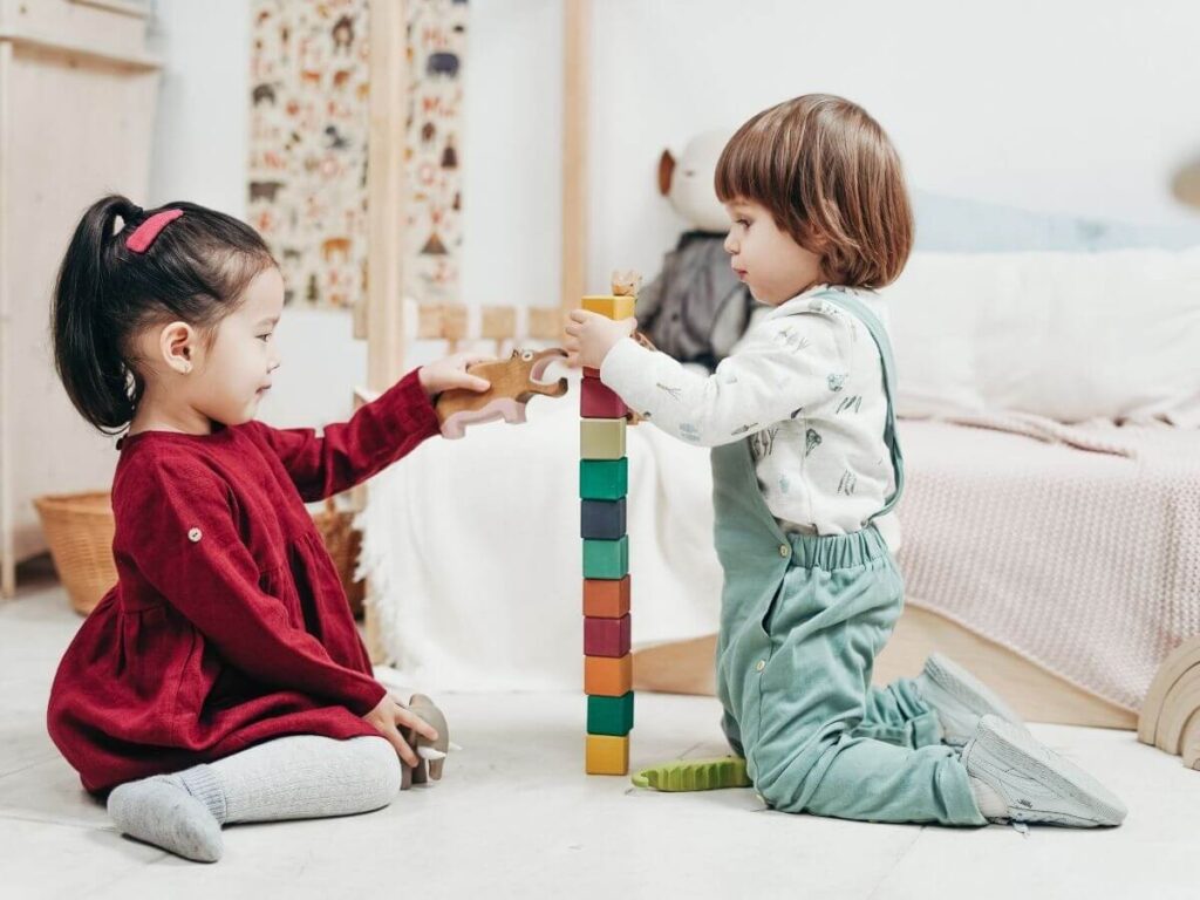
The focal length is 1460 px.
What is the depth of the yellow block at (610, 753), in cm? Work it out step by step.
Edges: (585, 755), (629, 755)
True size ≈ 4.6 cm
Apparent size = 629 - 585 = 44 px
Distance from the camera = focal length * true size / apparent size = 1460 * 4.6 / 44 = 152.6 cm
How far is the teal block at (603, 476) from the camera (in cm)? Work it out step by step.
Edges: (579, 479), (627, 479)
True size ≈ 5.0 cm
Apparent size = 627 - 579 = 48 px
Distance from the camera = focal length * true size / apparent size = 1460 * 5.0 / 48 = 152.1 cm
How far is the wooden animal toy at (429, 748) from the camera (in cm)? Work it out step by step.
Edges: (426, 695), (423, 785)
True size ≈ 9.1 cm
Apparent size = sqrt((426 - 423)^2 + (785 - 695)^2) = 90 px
Distance from the camera = focal length * true size / apparent size = 1460 * 9.1 / 90 = 147.6 cm
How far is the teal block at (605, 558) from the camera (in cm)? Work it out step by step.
Edges: (582, 558), (628, 558)
True size ≈ 4.7 cm
Apparent size = 628 - 582 = 46 px
Distance from the camera = focal length * true size / apparent size = 1460 * 4.7 / 46 = 149.2 cm
